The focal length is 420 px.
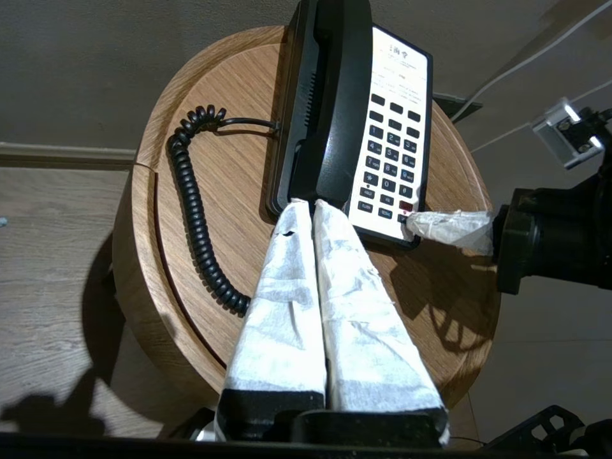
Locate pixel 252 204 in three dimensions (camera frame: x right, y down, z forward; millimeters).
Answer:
(-46, -21, 350)

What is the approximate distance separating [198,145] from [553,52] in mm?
706

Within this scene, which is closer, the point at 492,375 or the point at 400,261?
the point at 400,261

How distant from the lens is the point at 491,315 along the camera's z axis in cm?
46.2

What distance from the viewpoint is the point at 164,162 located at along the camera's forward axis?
31.9cm

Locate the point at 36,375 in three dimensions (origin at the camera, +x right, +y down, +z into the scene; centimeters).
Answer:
(-51.1, 27.7, 74.1)

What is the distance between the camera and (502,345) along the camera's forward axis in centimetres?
111.2

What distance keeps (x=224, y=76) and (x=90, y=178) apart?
0.632 m

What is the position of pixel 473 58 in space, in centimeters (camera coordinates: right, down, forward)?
(28.0, -29.0, 72.8)

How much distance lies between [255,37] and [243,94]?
64mm

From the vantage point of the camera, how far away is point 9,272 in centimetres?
74.7

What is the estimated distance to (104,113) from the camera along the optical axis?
67.7cm

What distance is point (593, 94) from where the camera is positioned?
36.51 inches

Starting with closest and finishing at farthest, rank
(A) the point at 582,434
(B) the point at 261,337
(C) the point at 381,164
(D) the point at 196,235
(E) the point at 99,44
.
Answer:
(B) the point at 261,337, (D) the point at 196,235, (C) the point at 381,164, (E) the point at 99,44, (A) the point at 582,434

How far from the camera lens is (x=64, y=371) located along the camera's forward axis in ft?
2.517

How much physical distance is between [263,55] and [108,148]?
540 mm

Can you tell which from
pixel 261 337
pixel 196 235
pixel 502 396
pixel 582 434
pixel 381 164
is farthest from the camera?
pixel 502 396

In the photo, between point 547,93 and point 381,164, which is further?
point 547,93

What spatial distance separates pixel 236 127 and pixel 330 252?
0.284 meters

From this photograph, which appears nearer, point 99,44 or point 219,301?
point 219,301

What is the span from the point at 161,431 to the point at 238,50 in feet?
2.571

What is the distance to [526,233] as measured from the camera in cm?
31.6

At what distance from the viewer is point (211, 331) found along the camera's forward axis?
30.1cm
